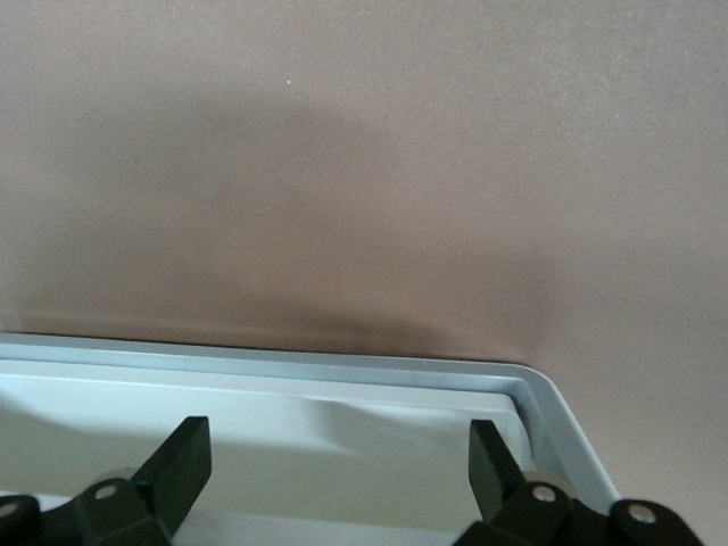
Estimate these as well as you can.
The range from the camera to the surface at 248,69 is 16.4 centimetres.
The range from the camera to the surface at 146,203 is 18.8 centimetres.
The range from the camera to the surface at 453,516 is 20.6 centimetres.
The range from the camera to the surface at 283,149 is 17.4 centimetres.
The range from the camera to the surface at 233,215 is 18.6 centimetres.
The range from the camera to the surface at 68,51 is 16.8 centimetres.
